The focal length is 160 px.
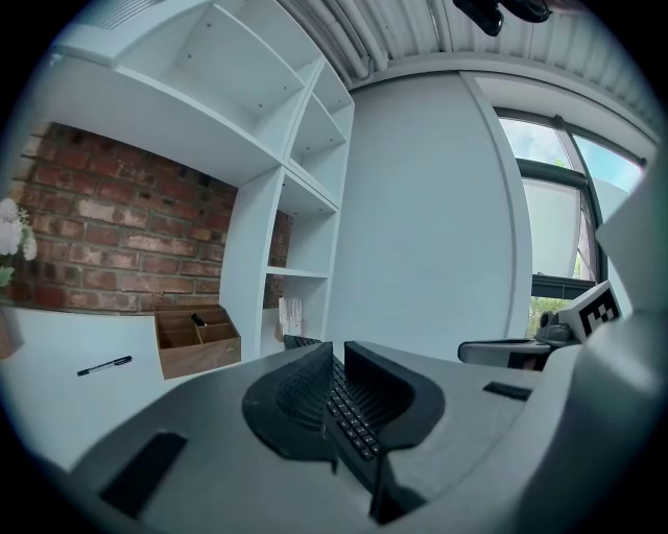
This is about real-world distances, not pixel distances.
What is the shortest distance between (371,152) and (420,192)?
459 millimetres

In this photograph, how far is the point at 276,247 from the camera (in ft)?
2.36

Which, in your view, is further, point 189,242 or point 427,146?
point 427,146

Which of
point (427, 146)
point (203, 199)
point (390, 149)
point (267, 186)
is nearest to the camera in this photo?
point (267, 186)

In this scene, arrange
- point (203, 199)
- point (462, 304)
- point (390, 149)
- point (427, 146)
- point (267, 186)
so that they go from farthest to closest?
point (390, 149) > point (427, 146) > point (462, 304) > point (203, 199) > point (267, 186)

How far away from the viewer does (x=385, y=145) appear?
86.4 cm

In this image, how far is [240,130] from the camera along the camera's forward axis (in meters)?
0.23

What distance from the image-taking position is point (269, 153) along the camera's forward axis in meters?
0.30

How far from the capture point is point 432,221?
697 millimetres

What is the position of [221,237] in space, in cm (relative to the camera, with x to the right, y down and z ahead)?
(-40.8, -10.3, 49.6)

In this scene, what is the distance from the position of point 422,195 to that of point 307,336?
0.87 m

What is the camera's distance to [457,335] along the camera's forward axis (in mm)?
580

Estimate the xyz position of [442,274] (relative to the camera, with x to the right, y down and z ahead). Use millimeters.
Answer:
(501, 43, 654)

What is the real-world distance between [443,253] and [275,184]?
2.438ft

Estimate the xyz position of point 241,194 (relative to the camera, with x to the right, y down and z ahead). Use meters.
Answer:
(-0.292, -0.224, 0.430)

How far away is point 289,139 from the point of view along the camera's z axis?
0.34 meters

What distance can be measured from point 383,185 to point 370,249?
1.312 ft

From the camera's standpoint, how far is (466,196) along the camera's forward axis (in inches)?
24.24

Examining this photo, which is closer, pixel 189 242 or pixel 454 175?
pixel 189 242

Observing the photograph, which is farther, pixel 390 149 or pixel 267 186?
pixel 390 149

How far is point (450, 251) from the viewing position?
2.113ft

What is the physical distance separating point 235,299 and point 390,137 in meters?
1.25

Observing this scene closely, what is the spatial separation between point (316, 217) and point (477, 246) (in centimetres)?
74.0
